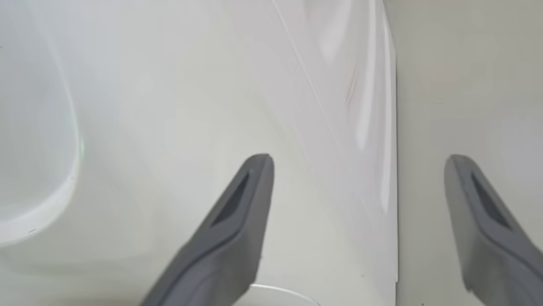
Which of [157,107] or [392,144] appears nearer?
[157,107]

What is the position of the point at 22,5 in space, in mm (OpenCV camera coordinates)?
(-103, -61, 189)

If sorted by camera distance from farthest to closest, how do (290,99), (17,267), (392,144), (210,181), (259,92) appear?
(392,144) → (17,267) → (210,181) → (290,99) → (259,92)

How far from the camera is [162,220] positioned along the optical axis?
28.6cm

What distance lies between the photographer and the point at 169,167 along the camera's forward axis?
23.8 cm

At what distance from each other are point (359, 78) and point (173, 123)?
19.2 centimetres

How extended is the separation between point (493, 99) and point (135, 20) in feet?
1.545

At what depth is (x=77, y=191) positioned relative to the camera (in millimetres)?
275

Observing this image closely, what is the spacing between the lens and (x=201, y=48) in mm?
169

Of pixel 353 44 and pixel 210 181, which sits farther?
pixel 353 44

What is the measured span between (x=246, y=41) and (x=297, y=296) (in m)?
0.237

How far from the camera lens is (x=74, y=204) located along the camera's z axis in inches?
11.33

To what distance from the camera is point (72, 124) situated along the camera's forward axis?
0.746 ft

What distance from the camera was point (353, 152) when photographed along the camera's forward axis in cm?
30.5

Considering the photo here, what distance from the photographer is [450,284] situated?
397 millimetres

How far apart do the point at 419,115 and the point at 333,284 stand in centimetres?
29.8

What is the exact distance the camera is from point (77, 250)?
342mm

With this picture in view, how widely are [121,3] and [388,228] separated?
0.302 m

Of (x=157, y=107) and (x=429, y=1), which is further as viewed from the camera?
(x=429, y=1)

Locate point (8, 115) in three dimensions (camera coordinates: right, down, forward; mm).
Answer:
(-146, -22, 266)

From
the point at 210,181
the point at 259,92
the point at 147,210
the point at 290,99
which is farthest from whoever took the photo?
the point at 147,210

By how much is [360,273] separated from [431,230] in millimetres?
168

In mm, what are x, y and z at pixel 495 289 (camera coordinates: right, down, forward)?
(39, 24, 73)
